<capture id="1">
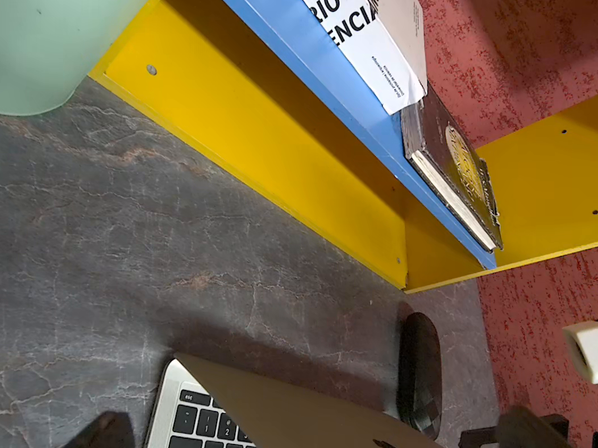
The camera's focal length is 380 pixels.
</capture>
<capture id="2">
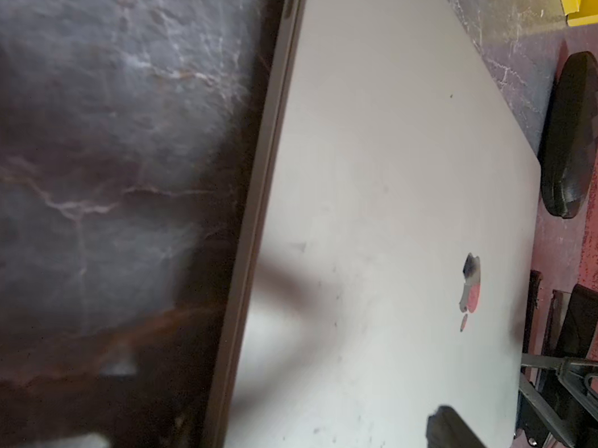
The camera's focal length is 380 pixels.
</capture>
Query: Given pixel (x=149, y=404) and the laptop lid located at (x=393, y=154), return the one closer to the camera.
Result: Pixel (x=149, y=404).
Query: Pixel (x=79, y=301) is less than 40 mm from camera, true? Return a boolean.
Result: False
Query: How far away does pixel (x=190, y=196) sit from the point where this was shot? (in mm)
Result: 97 mm.
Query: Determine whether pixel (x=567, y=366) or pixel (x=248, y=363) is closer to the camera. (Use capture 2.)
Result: Pixel (x=248, y=363).
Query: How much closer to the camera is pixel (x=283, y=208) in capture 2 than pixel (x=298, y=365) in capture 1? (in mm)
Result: 292 mm.
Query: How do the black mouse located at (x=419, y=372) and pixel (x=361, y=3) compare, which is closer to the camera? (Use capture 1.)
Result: Pixel (x=361, y=3).
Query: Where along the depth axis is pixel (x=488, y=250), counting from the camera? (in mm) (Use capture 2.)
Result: 224 mm.
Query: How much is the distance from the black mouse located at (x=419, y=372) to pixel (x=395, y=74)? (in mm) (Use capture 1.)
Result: 361 mm.
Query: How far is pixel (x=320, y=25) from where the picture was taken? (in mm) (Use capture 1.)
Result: 324 mm.
